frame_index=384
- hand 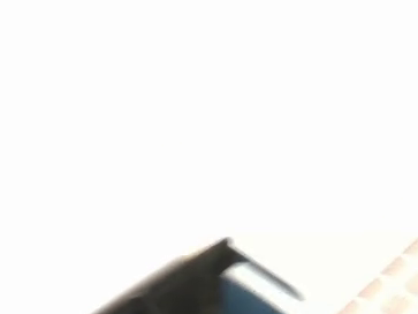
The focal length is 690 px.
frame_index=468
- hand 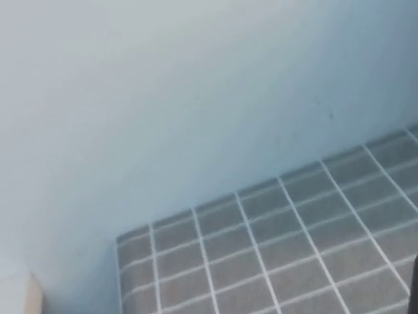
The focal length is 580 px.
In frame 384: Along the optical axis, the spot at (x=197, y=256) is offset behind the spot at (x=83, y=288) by 66 mm.
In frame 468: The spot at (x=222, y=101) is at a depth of 586 mm.
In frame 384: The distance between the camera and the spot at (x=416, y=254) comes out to 894 mm.
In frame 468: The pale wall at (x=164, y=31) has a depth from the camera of 543 mm.
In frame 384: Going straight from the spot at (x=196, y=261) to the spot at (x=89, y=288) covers 89 mm.
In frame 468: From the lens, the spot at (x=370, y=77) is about 593 mm away.
